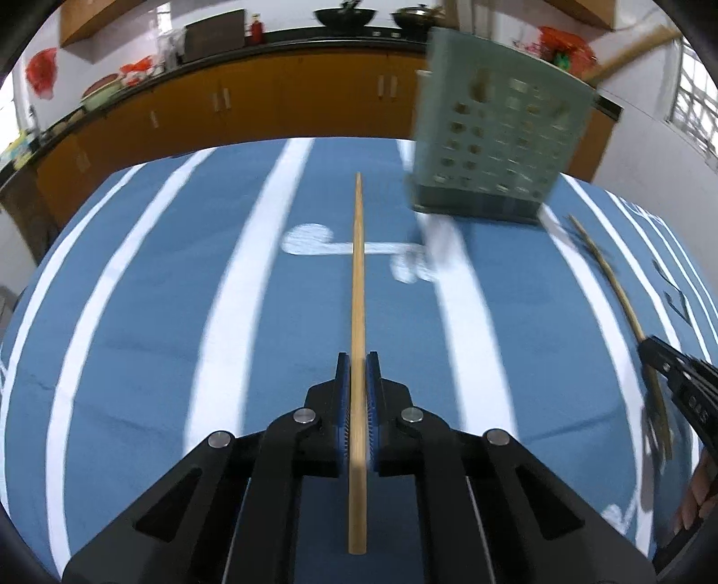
Prompt: I want to know how far the point at (260, 108) is from the camera.
A: 101.6 centimeters
B: 61.2 centimeters
C: 36.9 centimeters
Response: A

Prompt: What's the camera depth reading for the point at (392, 172)?
A: 48.8 centimeters
B: 24.9 centimeters
Response: B

Prompt: I want the one farther from the camera, the point at (351, 239) or the point at (284, 313).
A: the point at (284, 313)
B: the point at (351, 239)
Response: B

Prompt: Quick one: depth of the point at (163, 196)?
A: 92.7 centimeters
B: 45.7 centimeters
C: 22.5 centimeters
D: 187.9 centimeters
Response: C

